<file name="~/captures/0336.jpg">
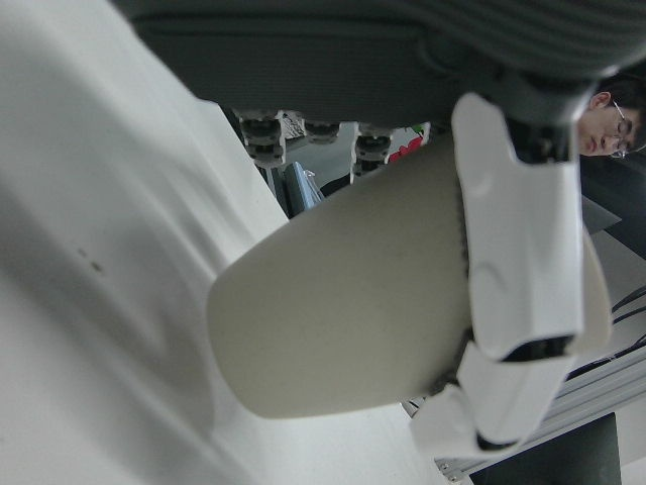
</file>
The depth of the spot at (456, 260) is 10.3 centimeters.
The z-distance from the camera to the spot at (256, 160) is 16.2 centimeters.
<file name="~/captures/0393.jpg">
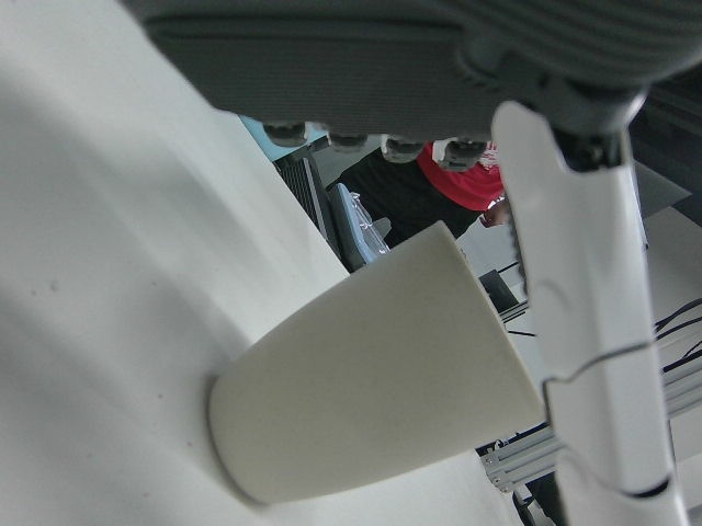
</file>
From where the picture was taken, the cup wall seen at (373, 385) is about 15.4 centimeters away.
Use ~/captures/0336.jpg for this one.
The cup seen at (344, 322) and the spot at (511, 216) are 5.1 centimeters apart.
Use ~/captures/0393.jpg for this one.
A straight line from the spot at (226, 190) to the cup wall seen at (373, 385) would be 21.1 centimeters long.
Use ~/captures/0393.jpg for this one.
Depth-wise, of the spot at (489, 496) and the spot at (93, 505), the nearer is the spot at (93, 505).
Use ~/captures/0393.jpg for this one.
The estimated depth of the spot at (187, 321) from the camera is 20.4 centimeters.
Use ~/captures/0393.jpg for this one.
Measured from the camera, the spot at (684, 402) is 68.5 centimeters away.
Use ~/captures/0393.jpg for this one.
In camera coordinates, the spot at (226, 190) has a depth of 32.7 centimeters.
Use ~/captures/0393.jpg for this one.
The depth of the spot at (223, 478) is 17.6 centimeters.
